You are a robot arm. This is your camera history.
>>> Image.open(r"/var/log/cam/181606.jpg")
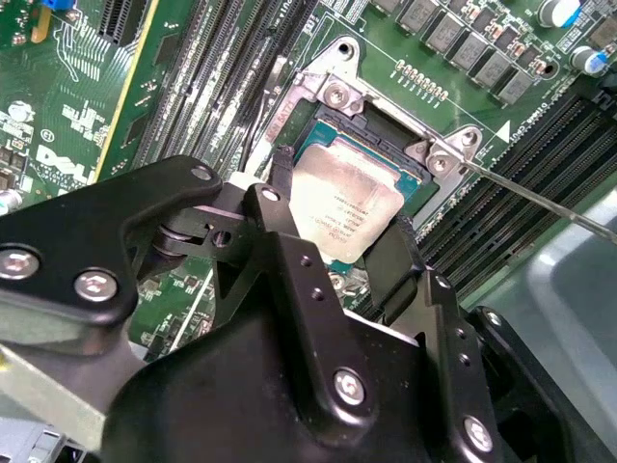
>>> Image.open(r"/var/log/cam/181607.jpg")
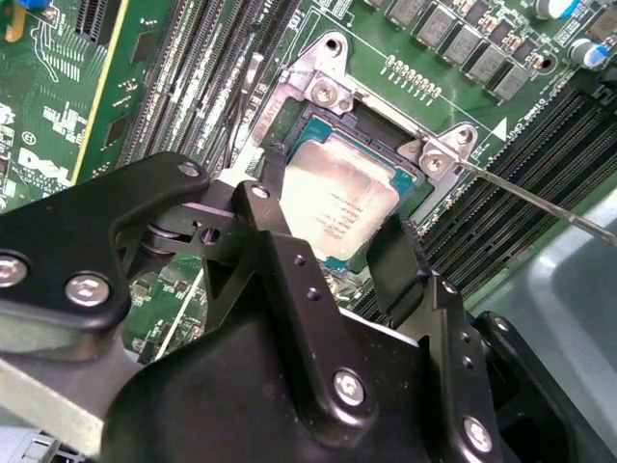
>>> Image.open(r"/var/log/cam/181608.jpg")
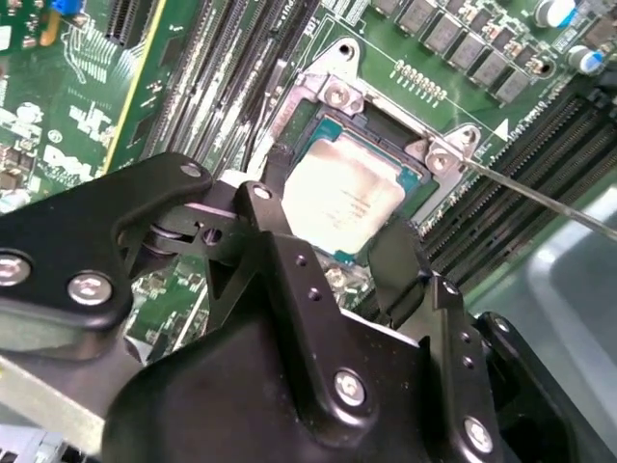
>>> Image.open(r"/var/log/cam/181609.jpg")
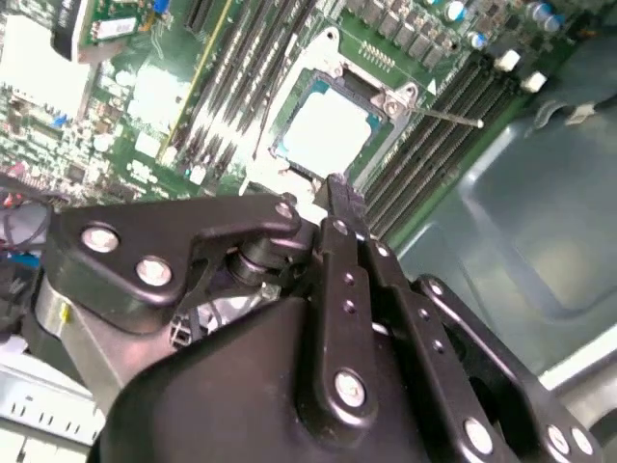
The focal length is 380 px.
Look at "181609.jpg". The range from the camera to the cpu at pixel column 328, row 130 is 23.0 cm.
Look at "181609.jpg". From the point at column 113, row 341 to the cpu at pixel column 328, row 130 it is 18.8 cm.
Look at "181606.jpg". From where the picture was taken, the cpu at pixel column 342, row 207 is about 14.4 cm away.
